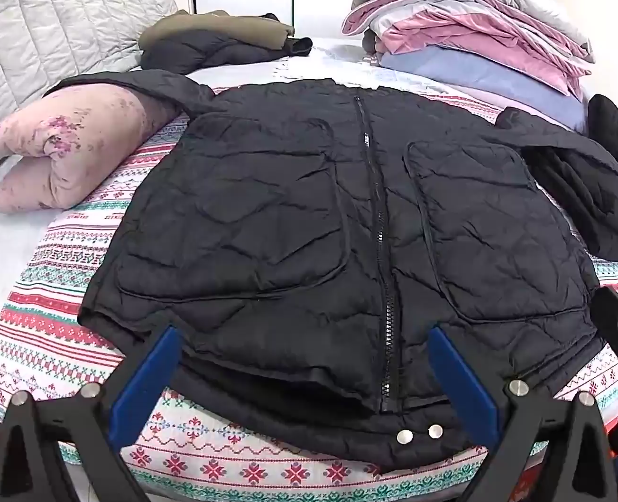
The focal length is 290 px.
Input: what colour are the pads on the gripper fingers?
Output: The pads are blue.
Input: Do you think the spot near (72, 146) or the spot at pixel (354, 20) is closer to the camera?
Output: the spot near (72, 146)
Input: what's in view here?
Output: A quilted jacket laid out on a patterned bed cover, a rolled floral item, stacks of folded fabric, and two gripper fingers.
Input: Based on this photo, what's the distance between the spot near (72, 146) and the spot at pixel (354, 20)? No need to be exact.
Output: about 813 mm
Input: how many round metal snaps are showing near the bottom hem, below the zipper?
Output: Two snaps
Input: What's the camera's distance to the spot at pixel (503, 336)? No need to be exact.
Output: about 214 mm
